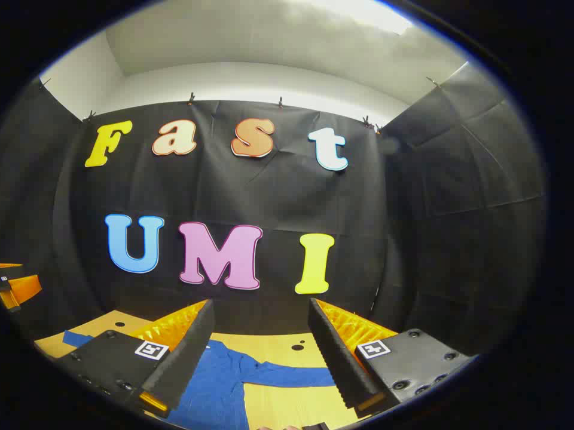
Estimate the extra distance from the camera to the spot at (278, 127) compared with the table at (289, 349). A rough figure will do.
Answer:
26 cm
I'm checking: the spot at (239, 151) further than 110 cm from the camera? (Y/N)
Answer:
N
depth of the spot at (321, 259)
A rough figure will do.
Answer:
82 cm
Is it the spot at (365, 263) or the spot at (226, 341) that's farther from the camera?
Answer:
The spot at (365, 263)
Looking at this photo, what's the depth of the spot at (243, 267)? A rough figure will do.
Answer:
74 cm
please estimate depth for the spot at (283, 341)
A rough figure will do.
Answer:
71 cm
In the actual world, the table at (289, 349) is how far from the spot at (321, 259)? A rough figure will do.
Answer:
49 cm
